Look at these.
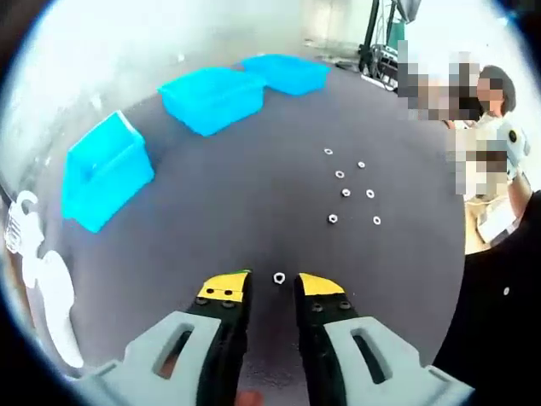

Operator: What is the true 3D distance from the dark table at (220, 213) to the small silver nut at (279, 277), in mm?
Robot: 76 millimetres
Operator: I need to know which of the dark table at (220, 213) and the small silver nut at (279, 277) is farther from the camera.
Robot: the dark table
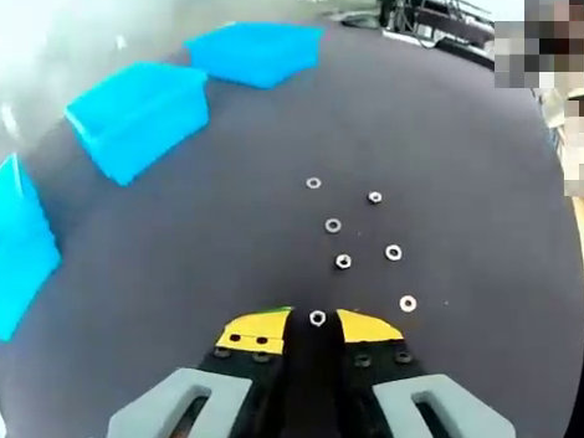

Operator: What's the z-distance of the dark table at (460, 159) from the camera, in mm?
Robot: 200 millimetres
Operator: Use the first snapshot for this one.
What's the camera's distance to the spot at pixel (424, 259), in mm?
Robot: 134 millimetres
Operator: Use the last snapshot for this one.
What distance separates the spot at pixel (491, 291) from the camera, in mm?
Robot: 127 millimetres
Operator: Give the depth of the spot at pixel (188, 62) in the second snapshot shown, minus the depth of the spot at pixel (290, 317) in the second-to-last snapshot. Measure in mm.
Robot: 257 millimetres
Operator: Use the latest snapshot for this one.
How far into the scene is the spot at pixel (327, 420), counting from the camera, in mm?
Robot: 97 millimetres
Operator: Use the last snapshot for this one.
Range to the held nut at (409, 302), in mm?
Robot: 130 millimetres
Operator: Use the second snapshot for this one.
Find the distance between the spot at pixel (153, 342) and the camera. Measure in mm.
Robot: 120 millimetres
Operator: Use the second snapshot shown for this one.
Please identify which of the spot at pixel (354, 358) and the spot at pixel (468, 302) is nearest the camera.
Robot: the spot at pixel (354, 358)
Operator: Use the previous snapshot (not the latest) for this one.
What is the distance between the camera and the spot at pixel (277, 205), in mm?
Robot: 167 millimetres
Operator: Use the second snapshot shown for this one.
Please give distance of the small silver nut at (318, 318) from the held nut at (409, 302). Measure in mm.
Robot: 50 millimetres
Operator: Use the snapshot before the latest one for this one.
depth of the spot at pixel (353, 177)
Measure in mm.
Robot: 190 millimetres
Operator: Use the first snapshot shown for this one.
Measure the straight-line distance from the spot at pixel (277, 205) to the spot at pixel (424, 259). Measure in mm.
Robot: 171 millimetres
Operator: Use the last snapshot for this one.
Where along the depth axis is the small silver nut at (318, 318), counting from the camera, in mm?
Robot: 129 millimetres
